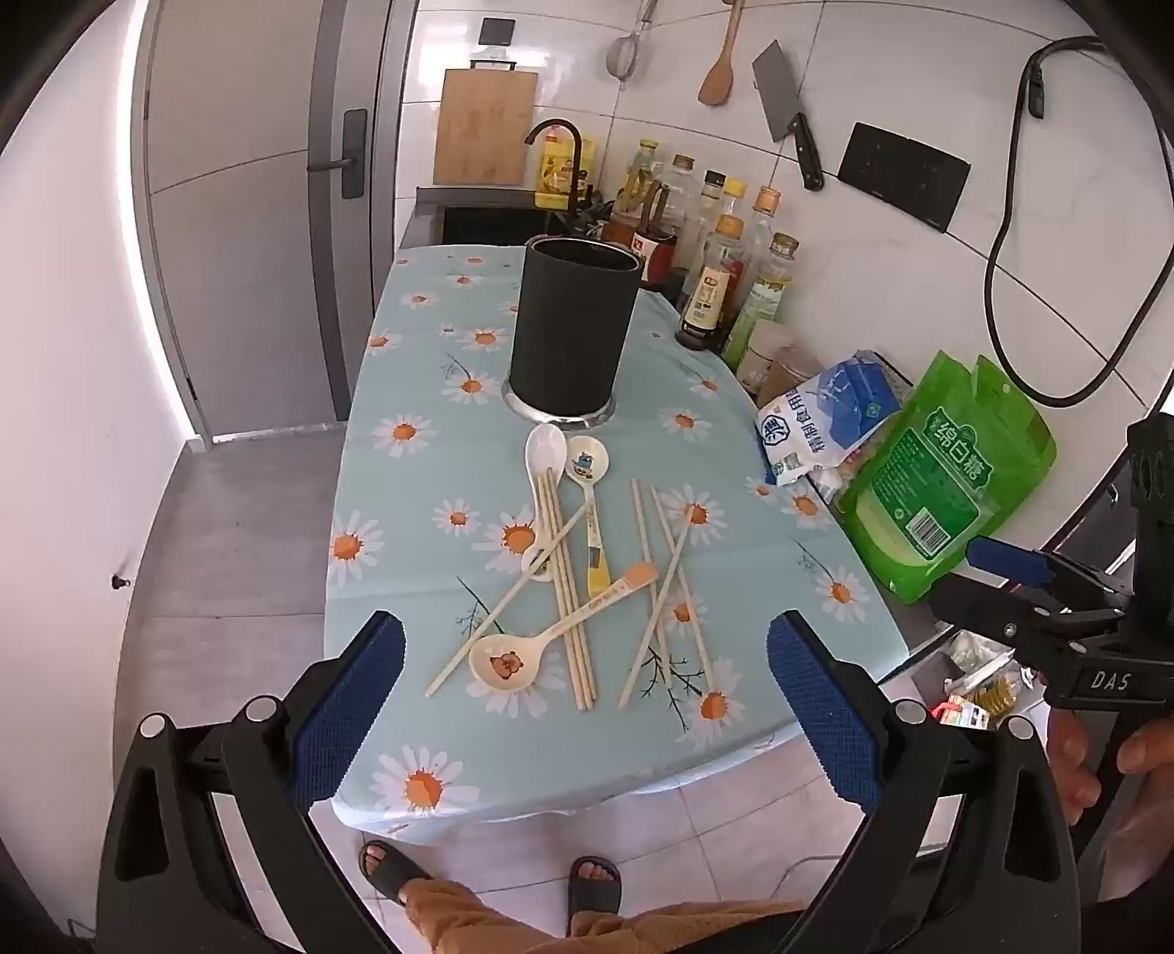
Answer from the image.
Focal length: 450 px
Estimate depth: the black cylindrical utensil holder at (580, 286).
34.4 centimeters.

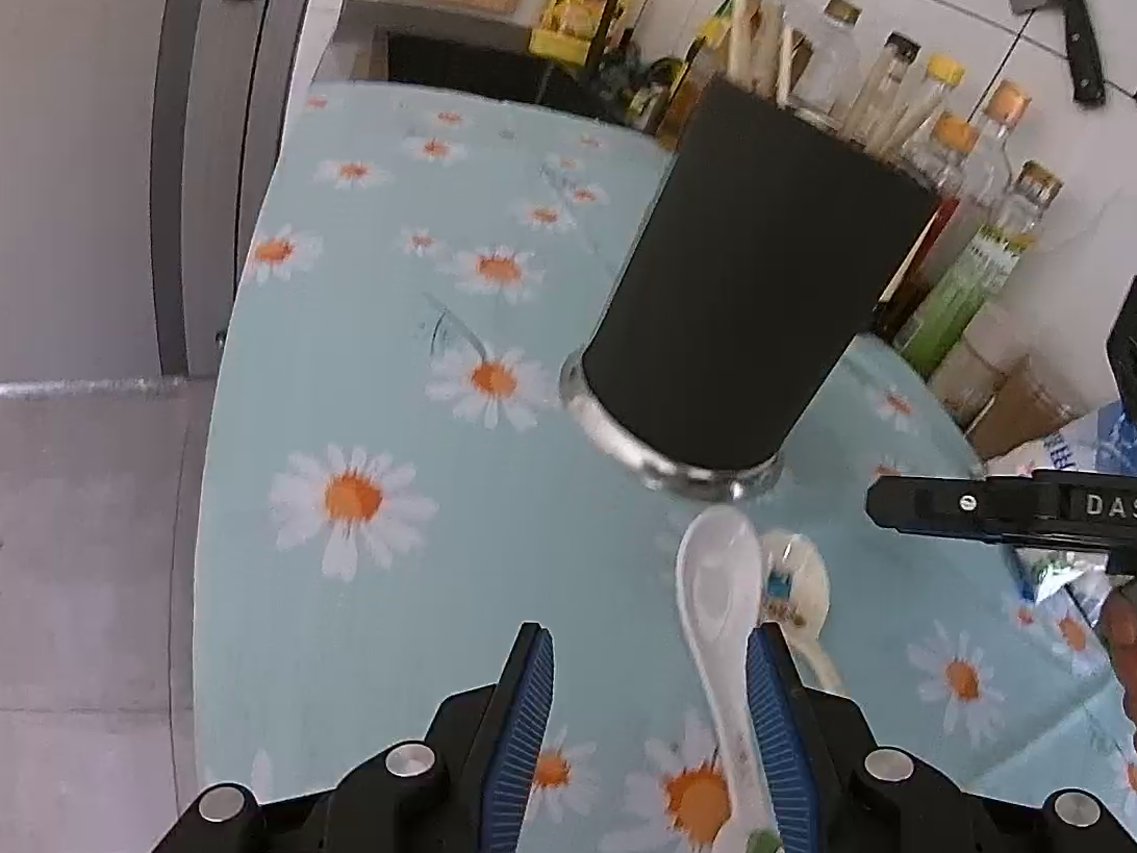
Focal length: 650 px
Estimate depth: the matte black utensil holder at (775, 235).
21.3 centimeters.

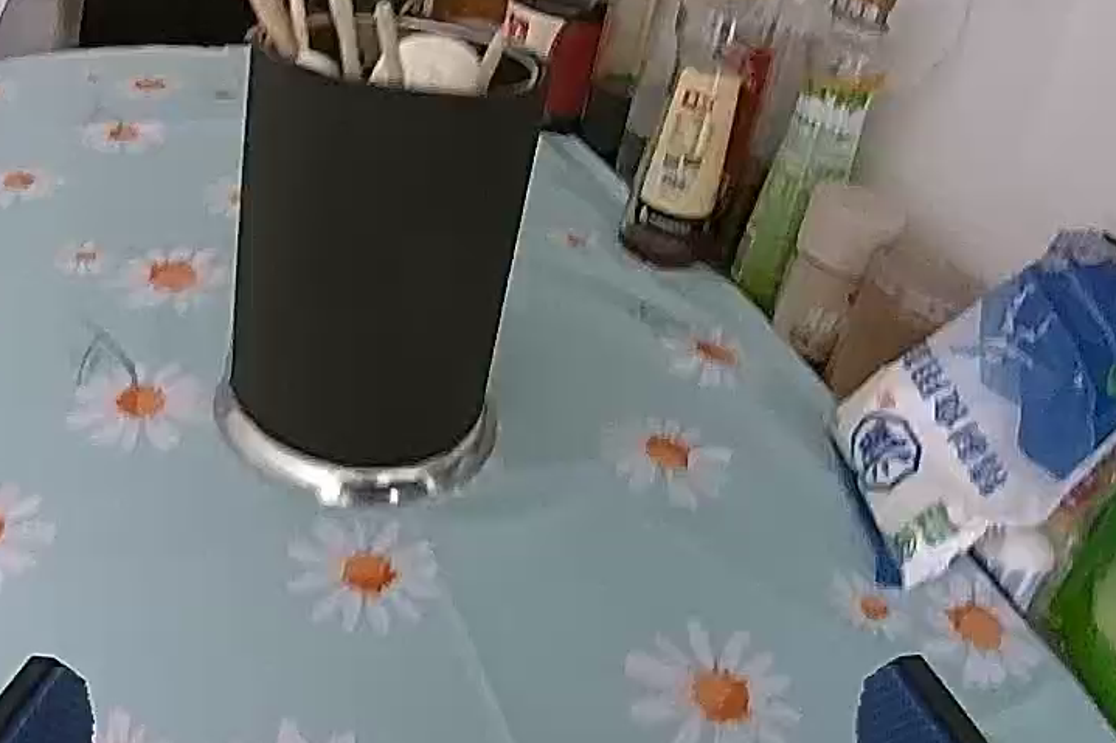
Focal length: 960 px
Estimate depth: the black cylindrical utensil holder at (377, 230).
31.2 centimeters.

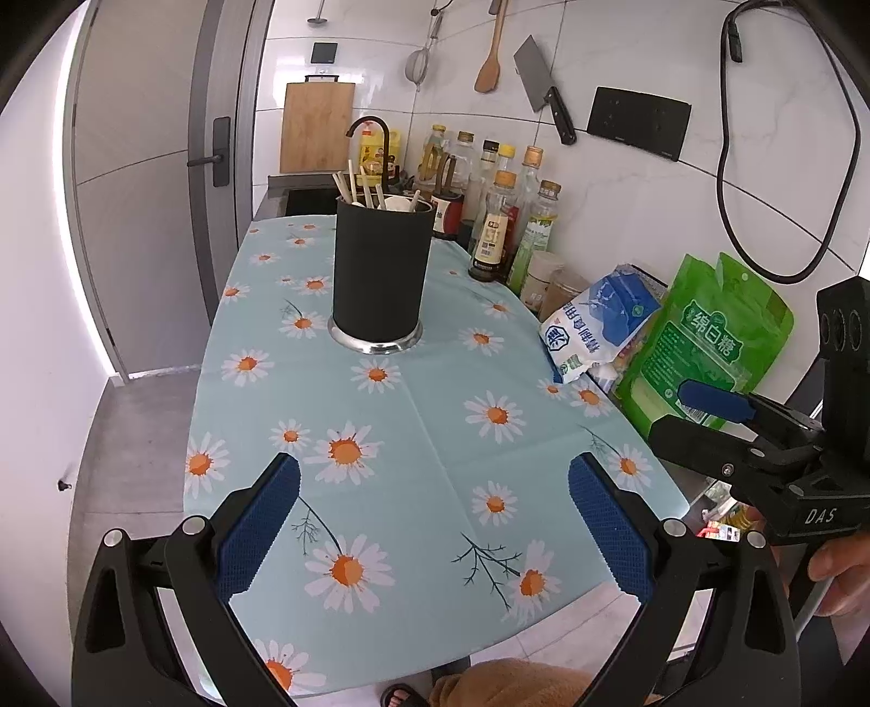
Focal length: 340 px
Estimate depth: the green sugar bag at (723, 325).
26.1 centimeters.

